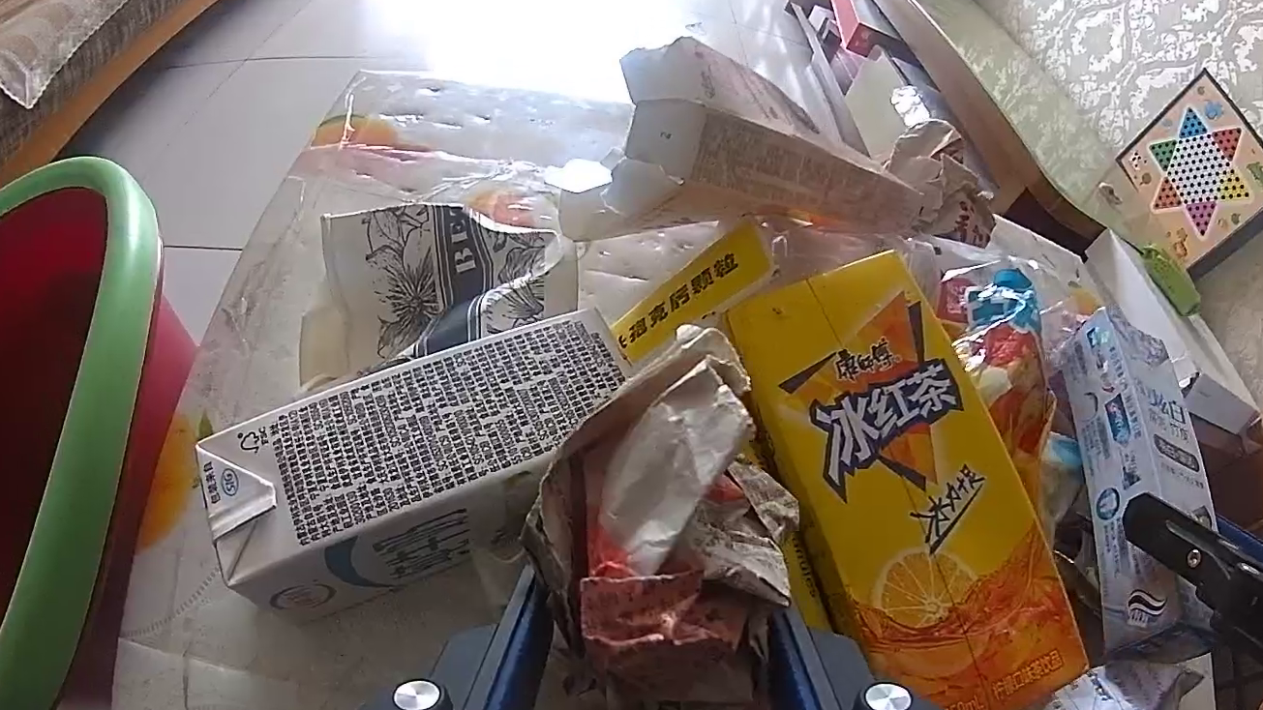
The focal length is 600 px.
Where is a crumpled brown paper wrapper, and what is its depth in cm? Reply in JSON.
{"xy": [668, 551], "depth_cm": 9.2}
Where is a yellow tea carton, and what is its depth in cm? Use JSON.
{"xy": [914, 465], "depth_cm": 14.1}
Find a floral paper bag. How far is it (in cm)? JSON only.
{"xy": [429, 271], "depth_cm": 16.8}
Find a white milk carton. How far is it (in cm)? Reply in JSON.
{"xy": [401, 465], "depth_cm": 12.2}
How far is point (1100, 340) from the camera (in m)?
0.210
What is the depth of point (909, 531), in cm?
13.6
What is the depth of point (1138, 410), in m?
0.182
